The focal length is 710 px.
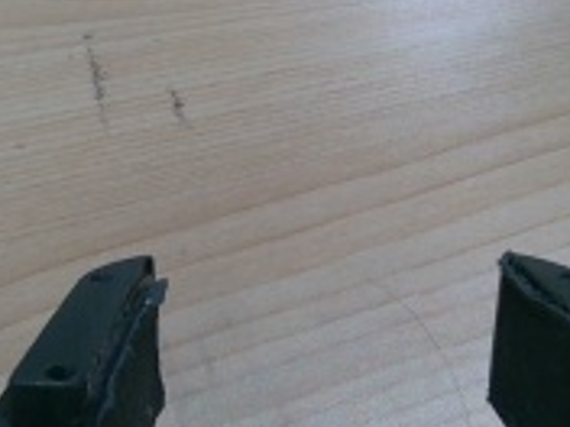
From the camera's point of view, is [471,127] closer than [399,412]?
No

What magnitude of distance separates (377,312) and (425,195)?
0.04 m

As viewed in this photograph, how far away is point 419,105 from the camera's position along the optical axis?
0.20 metres

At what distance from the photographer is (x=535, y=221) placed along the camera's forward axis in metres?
0.18

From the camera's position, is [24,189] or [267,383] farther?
[24,189]

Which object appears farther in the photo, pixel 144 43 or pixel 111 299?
pixel 144 43

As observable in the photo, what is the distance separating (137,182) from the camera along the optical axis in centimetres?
18.6

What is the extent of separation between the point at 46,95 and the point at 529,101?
13.9 centimetres

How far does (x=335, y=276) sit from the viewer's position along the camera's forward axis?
0.17 metres

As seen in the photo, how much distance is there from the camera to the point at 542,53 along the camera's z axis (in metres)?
0.22

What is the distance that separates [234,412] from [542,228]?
9.1cm

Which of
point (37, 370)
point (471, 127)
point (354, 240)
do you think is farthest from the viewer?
point (471, 127)

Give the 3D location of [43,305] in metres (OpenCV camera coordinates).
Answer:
(-0.058, 0.022, 0.164)

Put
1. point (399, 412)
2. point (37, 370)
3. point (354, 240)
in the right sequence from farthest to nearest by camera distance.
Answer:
point (354, 240)
point (399, 412)
point (37, 370)

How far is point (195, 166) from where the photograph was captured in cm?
19.0

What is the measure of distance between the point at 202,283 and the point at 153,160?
1.63 inches

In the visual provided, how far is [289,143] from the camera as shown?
19.5cm

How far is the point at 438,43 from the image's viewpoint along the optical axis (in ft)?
0.72

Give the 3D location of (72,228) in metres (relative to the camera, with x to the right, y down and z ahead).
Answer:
(-0.054, 0.004, 0.177)

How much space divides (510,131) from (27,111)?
136mm

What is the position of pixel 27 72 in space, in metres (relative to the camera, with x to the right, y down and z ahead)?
(-0.077, -0.042, 0.210)

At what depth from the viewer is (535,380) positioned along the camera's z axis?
0.09 metres

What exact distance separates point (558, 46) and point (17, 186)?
16.4cm
